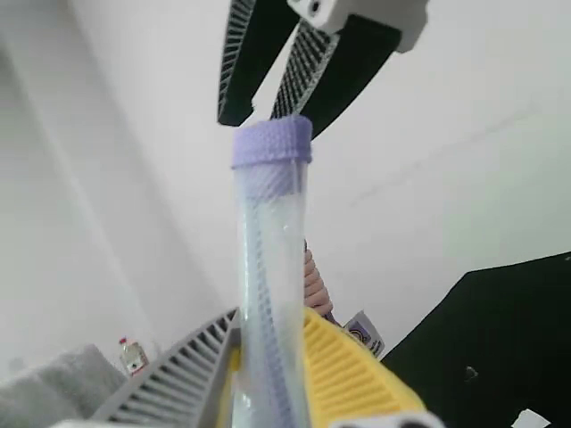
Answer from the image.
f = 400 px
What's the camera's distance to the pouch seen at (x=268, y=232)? Roughly 138mm.
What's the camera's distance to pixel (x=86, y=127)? Roughly 1406mm.
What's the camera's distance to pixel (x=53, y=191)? Roughly 1405mm.
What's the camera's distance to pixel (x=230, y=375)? Roughly 125mm.
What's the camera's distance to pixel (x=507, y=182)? Roughly 627mm.
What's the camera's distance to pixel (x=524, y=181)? Roughly 610mm.
